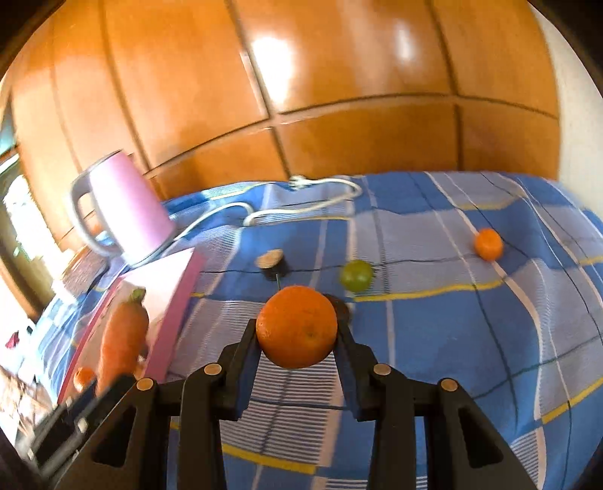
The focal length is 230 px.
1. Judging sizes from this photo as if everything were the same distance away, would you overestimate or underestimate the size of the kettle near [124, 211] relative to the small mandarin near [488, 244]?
underestimate
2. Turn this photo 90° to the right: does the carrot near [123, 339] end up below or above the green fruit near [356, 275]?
above
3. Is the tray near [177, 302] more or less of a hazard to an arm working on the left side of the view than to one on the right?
more
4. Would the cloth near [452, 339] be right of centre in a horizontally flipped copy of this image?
no
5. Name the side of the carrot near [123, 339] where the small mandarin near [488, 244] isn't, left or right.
left
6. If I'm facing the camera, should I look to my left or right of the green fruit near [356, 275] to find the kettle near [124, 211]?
right
